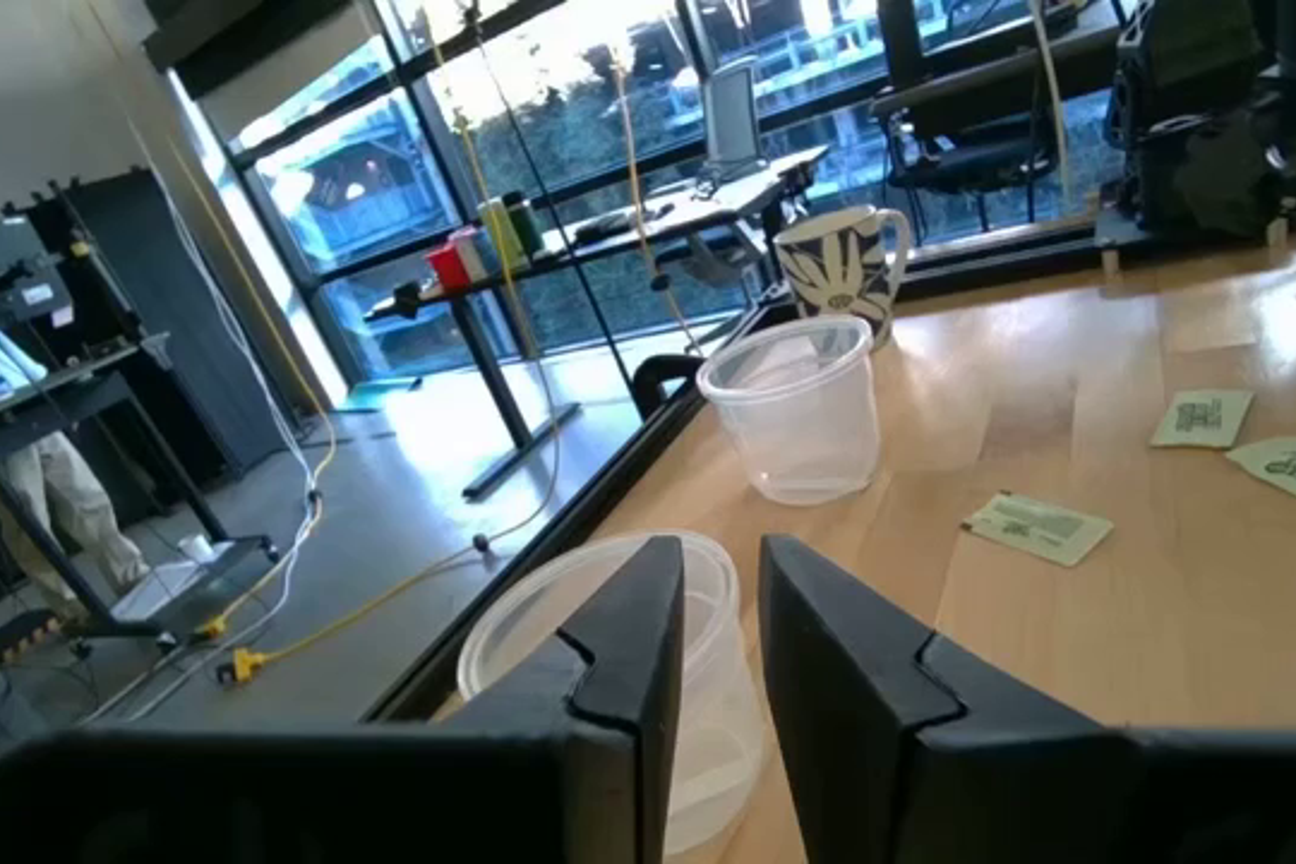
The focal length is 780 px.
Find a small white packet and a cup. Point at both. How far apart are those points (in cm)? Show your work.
Small white packet: pixel (1026, 524), depth ≈ 37.5 cm
Cup: pixel (829, 248), depth ≈ 60.8 cm
Difference in the image plane ≈ 19.6 cm
Depth difference = 60.8 - 37.5 = 23.3 cm
Straight-line distance = √(difference in the image plane² + depth difference²) = √(19.6² + 23.3²) = 30.4 cm
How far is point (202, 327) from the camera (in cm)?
414.6
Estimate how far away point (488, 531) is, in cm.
276.8
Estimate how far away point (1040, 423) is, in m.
0.454
